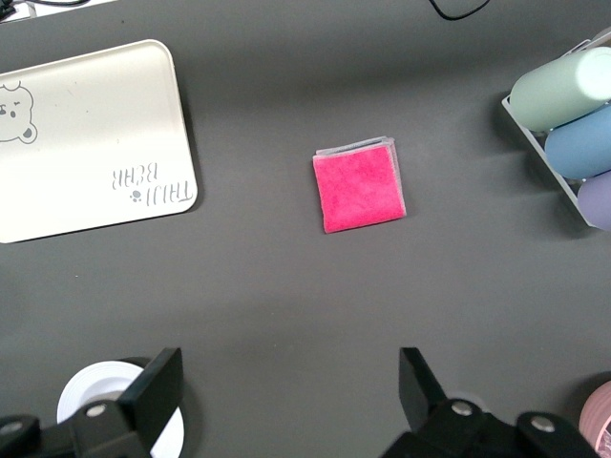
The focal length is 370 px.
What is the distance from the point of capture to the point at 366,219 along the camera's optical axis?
1.775ft

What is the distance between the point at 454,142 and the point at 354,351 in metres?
0.351

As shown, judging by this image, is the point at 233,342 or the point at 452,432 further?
the point at 233,342

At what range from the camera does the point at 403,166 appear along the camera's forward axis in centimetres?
54.5

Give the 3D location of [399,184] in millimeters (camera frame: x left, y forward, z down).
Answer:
(-132, 537, -67)

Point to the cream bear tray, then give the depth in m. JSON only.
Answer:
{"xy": [91, 143], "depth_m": 0.594}

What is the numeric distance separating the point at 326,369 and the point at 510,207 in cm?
37.3

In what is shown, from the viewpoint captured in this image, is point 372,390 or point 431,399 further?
point 372,390

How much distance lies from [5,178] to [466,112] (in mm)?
749

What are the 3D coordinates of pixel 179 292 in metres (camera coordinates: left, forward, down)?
(0.212, 0.604, 0.102)

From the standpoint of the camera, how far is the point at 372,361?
57.8 cm

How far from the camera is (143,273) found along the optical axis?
0.607m

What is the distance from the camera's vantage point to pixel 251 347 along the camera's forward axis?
23.60 inches

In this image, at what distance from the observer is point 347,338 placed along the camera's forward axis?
580 mm

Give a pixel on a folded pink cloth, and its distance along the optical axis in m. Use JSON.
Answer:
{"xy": [359, 185], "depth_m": 0.536}

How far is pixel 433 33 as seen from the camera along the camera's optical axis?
52.3 centimetres

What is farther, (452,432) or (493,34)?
(493,34)

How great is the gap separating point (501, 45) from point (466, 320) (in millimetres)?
400

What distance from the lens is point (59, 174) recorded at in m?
0.605
